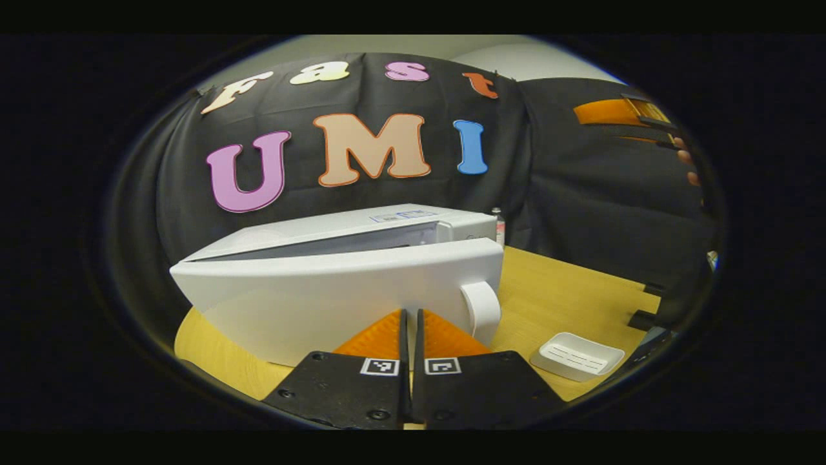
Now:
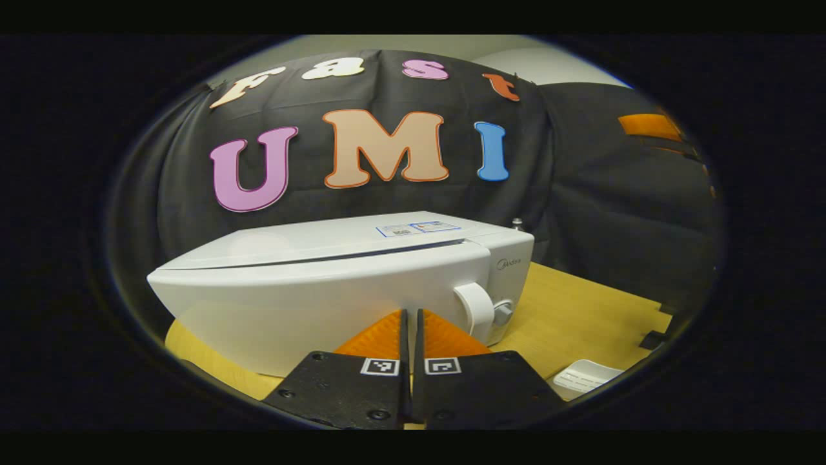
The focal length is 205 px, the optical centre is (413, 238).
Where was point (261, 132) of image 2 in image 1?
[256, 137]
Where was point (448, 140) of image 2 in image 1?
[429, 139]
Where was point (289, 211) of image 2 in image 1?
[286, 209]
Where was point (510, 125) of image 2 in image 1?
[489, 122]
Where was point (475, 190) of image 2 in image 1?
[456, 184]
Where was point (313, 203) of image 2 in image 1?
[308, 201]
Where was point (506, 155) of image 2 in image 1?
[485, 151]
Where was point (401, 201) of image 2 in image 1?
[388, 195]
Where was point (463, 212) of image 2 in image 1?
[445, 203]
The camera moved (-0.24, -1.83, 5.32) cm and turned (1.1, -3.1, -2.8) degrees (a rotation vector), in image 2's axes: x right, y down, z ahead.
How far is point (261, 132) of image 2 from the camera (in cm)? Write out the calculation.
Match in image 1: (256, 137)
Lens distortion: too large to triangulate
Depth ≈ 38.9 cm
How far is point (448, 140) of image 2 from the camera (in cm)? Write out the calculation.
Match in image 1: (429, 139)
Lens distortion: too large to triangulate
Depth ≈ 59.8 cm
